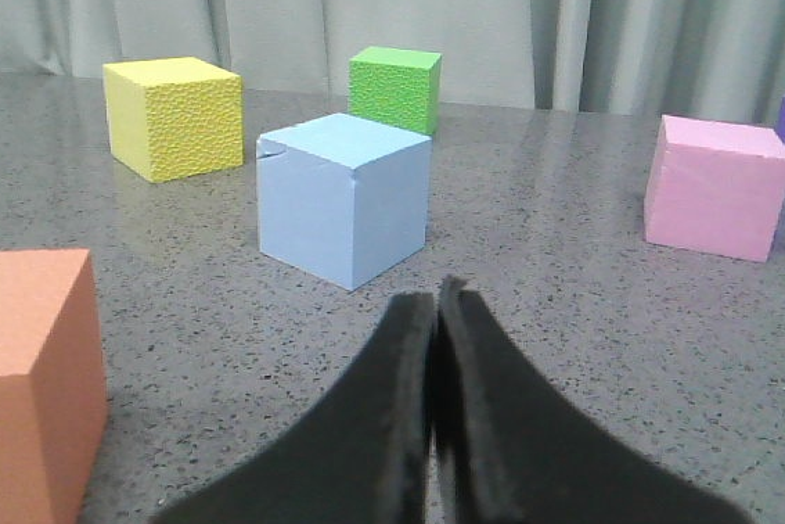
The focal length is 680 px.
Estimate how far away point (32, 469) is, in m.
0.158
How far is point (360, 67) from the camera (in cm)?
49.4
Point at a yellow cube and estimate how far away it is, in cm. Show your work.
Location: (173, 108)
Edge pixels: (108, 124), (241, 114)
Apparent span = √((241 − 108)² + (124 − 114)²) = 133 px
Physical span ≈ 8.3 cm
Distance = focal length × physical span / apparent span = 680 × 8.3 / 133 = 42.4 cm
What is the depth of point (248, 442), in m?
0.217
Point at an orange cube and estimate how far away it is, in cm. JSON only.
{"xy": [47, 362], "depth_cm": 16.3}
